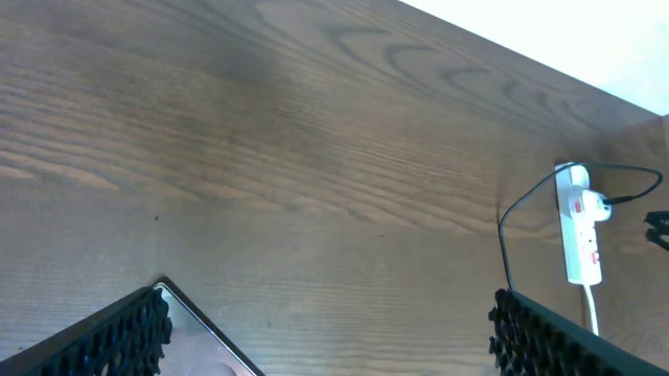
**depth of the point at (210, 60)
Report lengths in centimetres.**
about 37.9 cm

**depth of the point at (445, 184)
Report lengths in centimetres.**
about 49.8 cm

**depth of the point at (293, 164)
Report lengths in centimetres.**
about 39.8 cm

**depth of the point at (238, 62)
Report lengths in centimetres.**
about 39.4 cm

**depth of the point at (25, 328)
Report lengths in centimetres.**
about 26.9 cm

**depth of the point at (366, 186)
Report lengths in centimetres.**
about 43.6 cm

